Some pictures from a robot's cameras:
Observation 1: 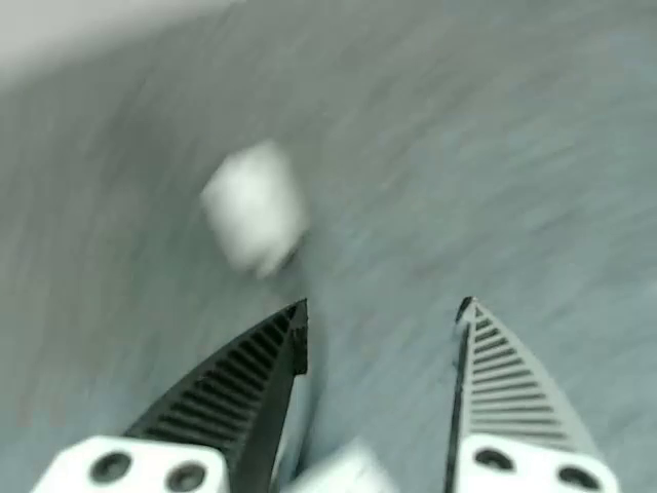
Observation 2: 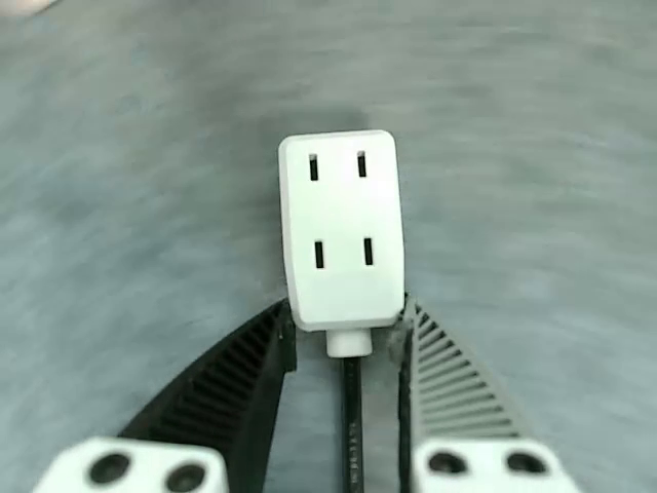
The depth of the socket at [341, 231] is 12 cm.
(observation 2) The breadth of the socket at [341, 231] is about 3 cm.
